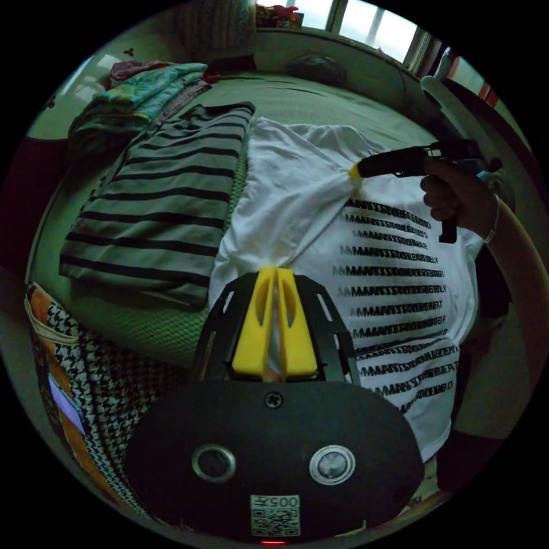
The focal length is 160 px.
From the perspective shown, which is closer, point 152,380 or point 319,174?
point 319,174

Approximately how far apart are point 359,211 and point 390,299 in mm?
148

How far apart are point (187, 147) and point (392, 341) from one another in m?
0.462

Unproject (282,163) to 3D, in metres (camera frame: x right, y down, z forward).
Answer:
(0.010, -0.185, 0.218)

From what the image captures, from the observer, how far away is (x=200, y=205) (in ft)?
0.625

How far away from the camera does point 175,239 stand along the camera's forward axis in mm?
180

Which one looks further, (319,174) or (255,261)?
(319,174)

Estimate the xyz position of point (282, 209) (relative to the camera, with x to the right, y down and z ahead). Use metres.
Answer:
(0.007, -0.096, 0.206)

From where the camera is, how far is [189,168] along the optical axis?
184mm

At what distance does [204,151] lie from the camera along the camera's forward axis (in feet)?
0.615

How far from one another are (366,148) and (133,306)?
1.829 feet

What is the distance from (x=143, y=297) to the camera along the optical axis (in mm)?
178

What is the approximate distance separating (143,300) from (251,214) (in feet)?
0.637

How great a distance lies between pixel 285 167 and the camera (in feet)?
0.715

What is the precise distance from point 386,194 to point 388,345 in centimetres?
27.3

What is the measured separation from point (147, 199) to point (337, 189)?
299 mm

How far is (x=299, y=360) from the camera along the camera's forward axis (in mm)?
66

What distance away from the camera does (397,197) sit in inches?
9.68

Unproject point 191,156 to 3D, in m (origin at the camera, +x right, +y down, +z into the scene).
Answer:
(-0.134, -0.192, 0.187)

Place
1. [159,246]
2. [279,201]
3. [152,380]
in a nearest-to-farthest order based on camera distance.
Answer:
[159,246]
[279,201]
[152,380]

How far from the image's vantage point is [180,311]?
0.607 ft

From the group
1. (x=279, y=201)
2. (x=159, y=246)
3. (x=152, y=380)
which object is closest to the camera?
(x=159, y=246)
